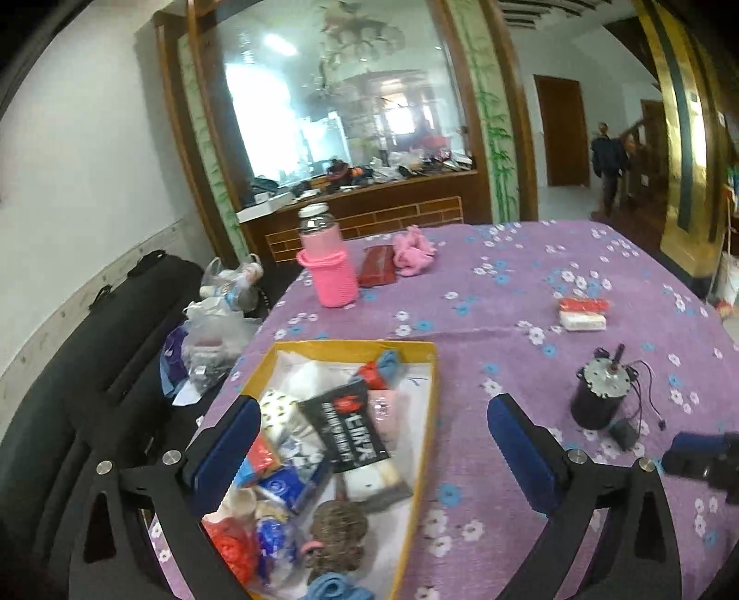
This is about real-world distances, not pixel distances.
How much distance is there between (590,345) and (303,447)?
35.8 cm

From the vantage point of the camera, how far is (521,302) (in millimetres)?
395

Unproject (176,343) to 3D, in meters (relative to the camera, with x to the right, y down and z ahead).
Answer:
(-0.722, 0.119, 0.882)

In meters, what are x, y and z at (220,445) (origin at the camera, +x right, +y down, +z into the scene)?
(-0.046, 0.041, 0.072)

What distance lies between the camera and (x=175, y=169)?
4.054 feet

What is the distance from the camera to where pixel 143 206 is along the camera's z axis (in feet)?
3.438

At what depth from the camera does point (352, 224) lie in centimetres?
120.9

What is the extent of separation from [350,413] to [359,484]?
0.221 ft

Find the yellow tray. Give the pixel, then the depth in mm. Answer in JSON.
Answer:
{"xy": [417, 415], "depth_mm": 281}

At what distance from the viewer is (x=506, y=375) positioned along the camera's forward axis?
0.294m

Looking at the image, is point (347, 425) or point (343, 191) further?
point (343, 191)

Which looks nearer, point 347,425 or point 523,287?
point 347,425

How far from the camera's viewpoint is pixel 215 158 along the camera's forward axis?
1.137 meters

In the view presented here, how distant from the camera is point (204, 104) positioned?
0.960 metres

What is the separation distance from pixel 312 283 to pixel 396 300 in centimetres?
20.9

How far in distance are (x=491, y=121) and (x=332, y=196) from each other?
82.3 cm

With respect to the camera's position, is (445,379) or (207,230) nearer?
(445,379)

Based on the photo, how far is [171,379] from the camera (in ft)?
2.747
